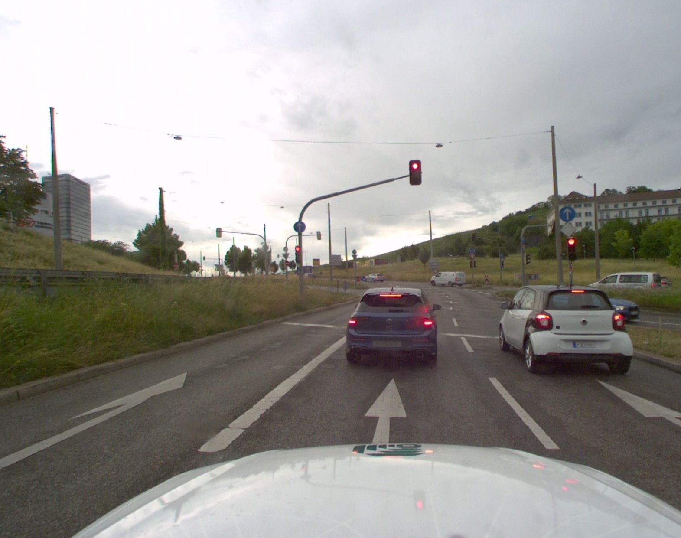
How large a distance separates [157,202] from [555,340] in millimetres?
51983

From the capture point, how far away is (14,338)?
7.21 metres

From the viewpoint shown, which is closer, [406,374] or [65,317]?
[406,374]

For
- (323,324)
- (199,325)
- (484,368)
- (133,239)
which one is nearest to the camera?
(484,368)

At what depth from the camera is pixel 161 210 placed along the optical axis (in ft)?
169

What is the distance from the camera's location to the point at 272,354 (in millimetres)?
9233

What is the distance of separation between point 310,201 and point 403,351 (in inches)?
579

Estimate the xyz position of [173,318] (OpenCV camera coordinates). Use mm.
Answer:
(-4018, 1209, 10714)

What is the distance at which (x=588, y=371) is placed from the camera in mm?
6676

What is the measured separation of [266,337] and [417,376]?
597 centimetres

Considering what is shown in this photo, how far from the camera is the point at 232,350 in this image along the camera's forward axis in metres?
9.86

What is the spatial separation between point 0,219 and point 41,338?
4265 centimetres

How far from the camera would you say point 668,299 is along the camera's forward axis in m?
19.0

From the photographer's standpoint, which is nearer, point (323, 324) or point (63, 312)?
point (63, 312)

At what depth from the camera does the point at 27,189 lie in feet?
144

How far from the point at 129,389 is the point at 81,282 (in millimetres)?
6262

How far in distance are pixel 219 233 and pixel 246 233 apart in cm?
271

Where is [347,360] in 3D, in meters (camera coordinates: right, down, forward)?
(0.16, 1.79, 8.23)

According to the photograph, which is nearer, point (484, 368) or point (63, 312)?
point (484, 368)

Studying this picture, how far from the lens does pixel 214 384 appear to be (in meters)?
6.66

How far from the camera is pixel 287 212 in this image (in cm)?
2131

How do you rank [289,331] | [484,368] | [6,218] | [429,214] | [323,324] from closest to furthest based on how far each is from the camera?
[484,368]
[289,331]
[323,324]
[6,218]
[429,214]

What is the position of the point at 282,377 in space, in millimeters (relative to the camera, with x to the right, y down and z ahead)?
(-906, 1741, 6890)
